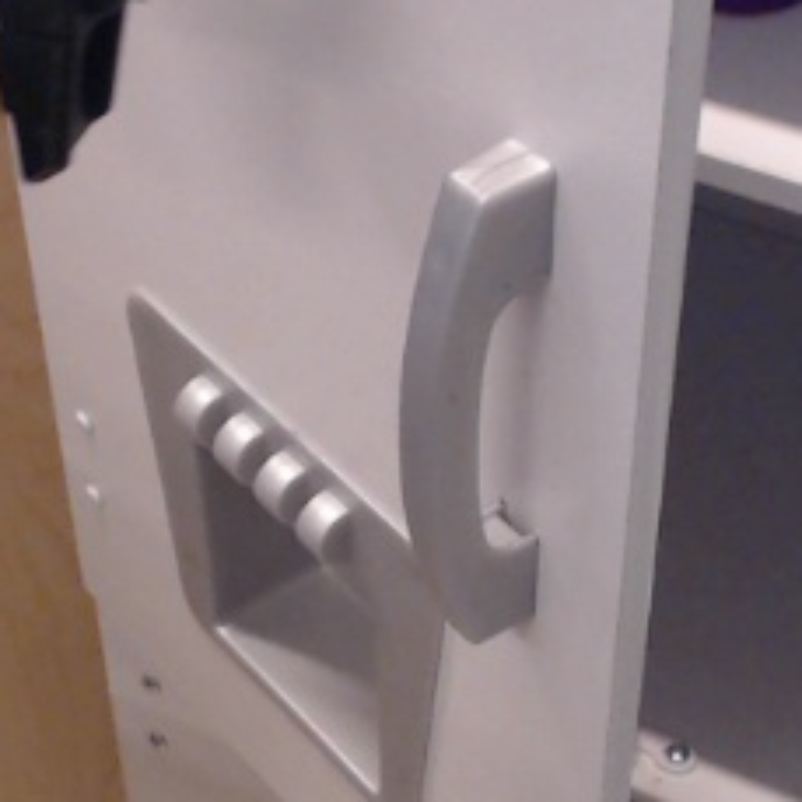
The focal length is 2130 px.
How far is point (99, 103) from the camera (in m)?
0.410
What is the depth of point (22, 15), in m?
0.371
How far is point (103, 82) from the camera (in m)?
0.406
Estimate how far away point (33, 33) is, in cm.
37.3
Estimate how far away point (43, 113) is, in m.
0.386
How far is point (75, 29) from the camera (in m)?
0.373
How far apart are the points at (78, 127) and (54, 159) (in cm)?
1.5
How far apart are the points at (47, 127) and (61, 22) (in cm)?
2.4
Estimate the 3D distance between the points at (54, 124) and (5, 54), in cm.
1.6
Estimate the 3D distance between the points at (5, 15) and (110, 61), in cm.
3.4
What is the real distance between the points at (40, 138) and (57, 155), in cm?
0.5
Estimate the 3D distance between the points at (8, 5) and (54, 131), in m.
0.027
